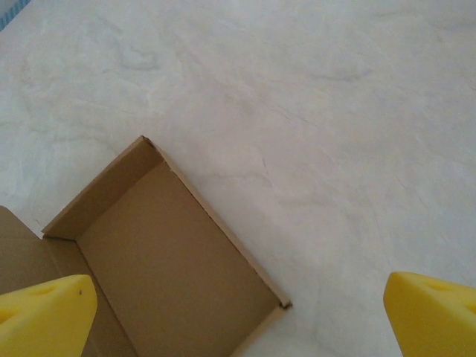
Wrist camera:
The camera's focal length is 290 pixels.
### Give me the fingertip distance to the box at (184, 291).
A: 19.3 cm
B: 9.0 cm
A

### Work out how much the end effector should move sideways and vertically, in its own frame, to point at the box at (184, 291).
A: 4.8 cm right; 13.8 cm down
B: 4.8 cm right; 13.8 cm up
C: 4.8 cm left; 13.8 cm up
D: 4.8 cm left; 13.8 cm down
D

